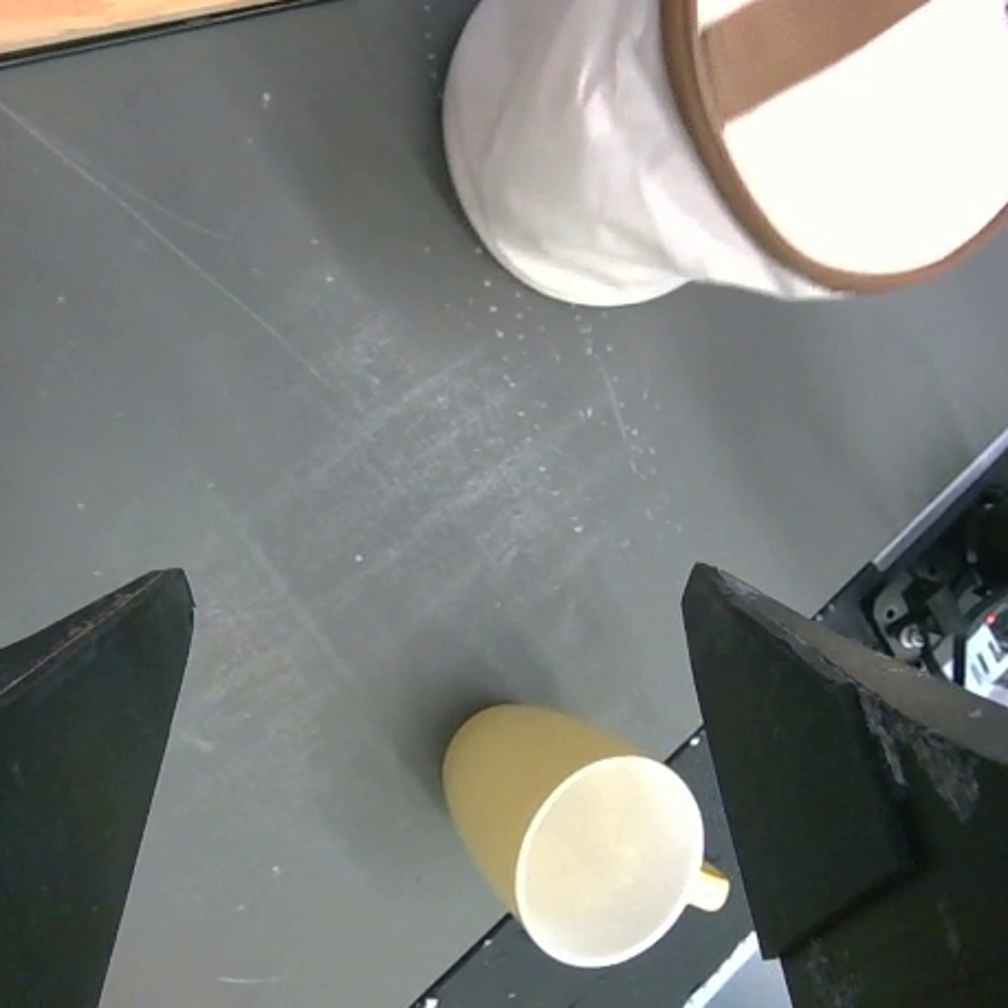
the yellow mug width, estimated: 0.080 metres
nearer item, the yellow mug vs the brown strap: The brown strap
3D dist the brown strap located at column 804, row 27 to the yellow mug located at column 584, row 833: 0.317 metres
